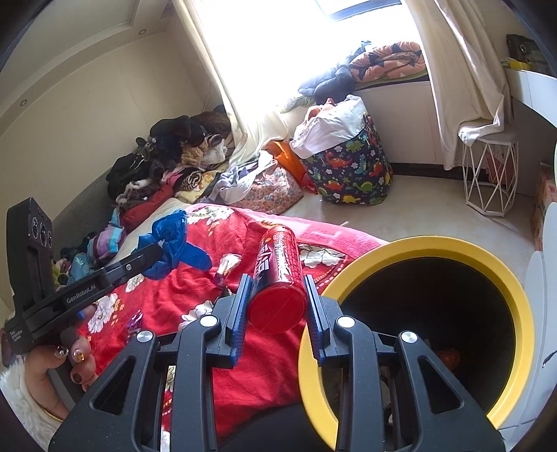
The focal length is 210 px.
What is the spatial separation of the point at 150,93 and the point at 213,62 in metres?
1.161

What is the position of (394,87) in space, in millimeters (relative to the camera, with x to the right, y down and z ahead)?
(703, -846, 933)

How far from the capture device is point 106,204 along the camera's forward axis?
1650 millimetres

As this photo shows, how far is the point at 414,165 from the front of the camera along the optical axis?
1189 mm

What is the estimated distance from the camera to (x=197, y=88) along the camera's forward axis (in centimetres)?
218.3

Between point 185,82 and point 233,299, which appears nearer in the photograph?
point 233,299

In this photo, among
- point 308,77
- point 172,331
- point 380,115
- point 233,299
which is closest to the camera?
point 233,299

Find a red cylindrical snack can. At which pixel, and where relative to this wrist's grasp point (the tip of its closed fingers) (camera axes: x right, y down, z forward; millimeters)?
[277,274], offset (-1, -14, -28)

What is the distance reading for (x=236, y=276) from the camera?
38.4 cm

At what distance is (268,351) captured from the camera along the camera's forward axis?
24.2 centimetres

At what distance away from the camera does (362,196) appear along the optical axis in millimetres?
1194

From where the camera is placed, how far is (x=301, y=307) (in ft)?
0.311

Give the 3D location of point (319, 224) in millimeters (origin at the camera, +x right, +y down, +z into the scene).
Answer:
(85, -9, 431)

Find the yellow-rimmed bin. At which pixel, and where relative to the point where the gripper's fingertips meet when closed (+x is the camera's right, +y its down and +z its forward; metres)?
(449, 243), offset (0.220, -0.017, 0.079)

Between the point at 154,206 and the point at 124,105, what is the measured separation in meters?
1.572

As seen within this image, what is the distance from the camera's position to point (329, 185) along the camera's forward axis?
1277mm

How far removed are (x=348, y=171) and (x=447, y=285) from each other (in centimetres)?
98.7

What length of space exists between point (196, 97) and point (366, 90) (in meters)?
2.181

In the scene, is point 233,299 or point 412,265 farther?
point 412,265
